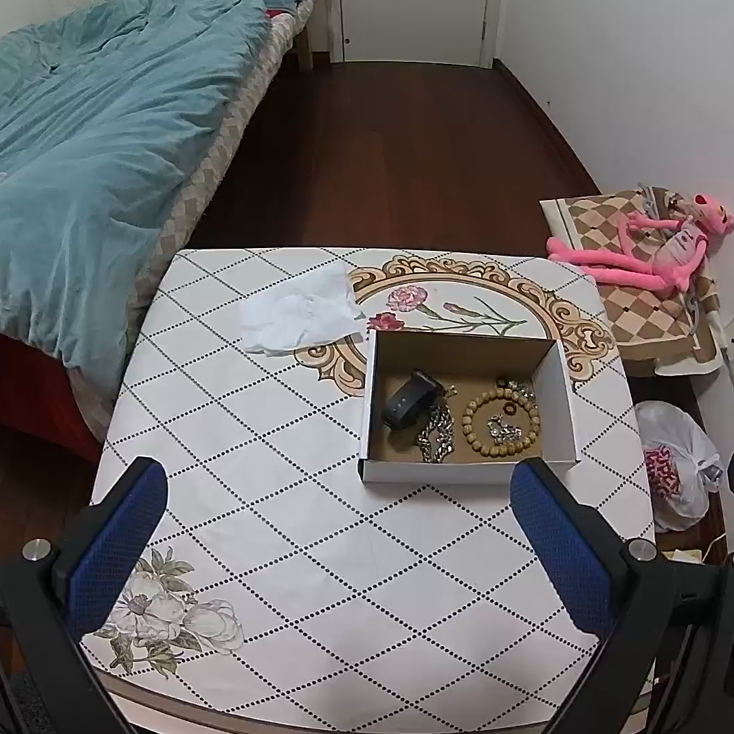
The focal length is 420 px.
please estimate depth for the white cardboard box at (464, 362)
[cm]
39.0 cm
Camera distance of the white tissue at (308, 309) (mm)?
458 mm
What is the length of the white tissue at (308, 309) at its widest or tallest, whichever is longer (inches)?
5.1 in
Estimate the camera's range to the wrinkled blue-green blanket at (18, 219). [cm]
36.8 cm
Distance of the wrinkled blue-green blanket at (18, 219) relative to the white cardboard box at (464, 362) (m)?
0.511 m
